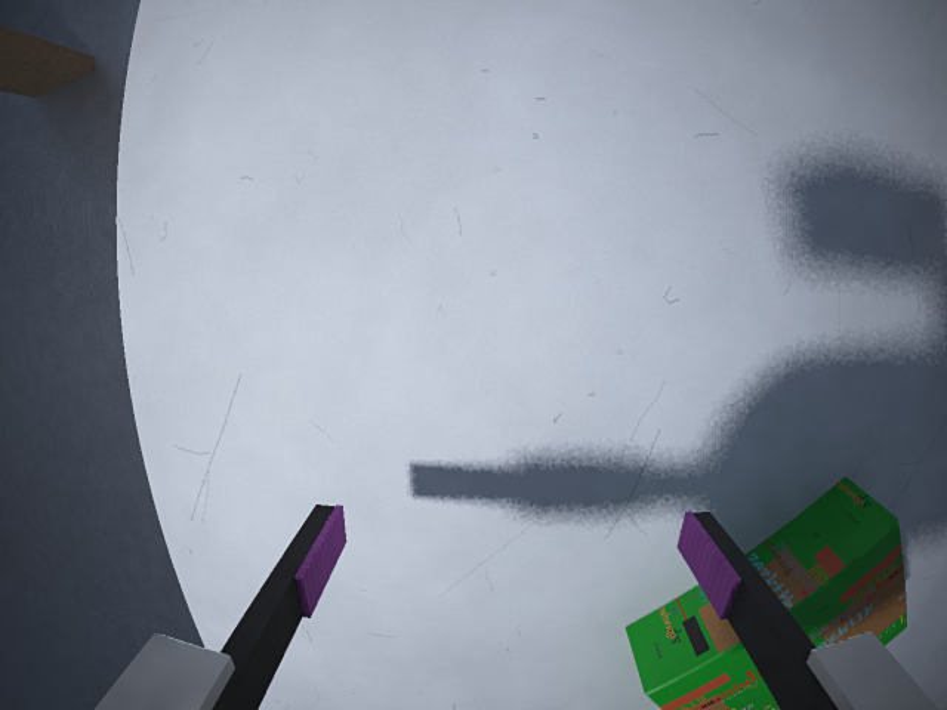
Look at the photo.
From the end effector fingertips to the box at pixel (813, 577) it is 102 mm.
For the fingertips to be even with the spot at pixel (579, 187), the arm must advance 24 mm.
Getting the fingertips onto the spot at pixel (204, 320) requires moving 95 mm left, 51 mm up and 27 mm forward.
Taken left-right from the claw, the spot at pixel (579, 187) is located 16 mm right.
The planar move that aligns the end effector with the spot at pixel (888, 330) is 135 mm right and 50 mm up.
